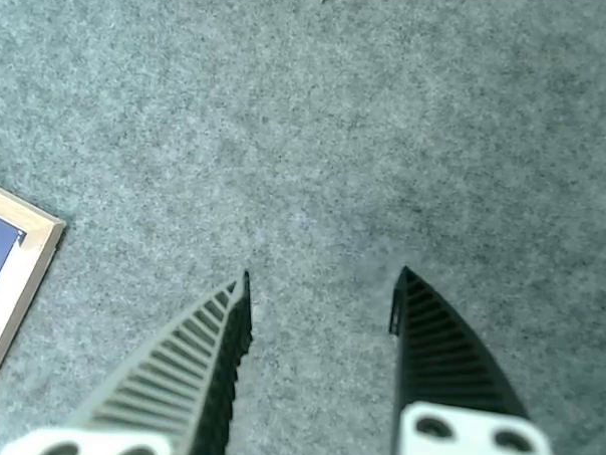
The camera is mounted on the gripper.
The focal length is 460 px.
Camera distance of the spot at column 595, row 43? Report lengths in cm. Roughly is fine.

~18 centimeters

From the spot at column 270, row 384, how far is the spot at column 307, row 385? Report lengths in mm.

~15 millimeters

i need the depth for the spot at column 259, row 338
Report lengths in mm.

~186 millimeters

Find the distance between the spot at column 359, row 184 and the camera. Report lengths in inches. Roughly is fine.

~7 inches

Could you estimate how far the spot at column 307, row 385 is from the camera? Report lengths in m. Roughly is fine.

~0.19 meters

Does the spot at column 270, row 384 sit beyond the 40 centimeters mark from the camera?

no

